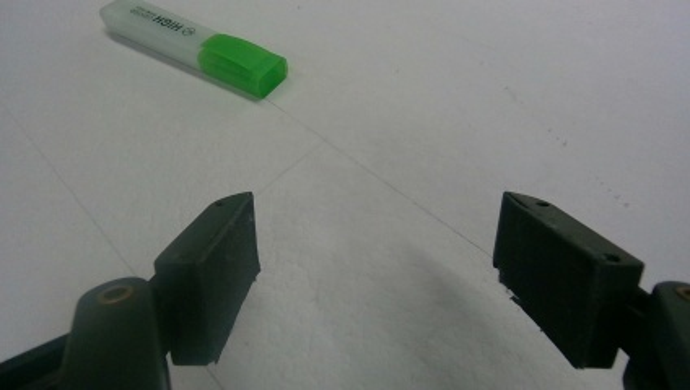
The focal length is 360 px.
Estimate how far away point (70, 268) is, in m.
0.132
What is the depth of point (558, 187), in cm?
15.0
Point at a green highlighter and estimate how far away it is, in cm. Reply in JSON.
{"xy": [236, 60], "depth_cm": 17.2}
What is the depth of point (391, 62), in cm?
19.4
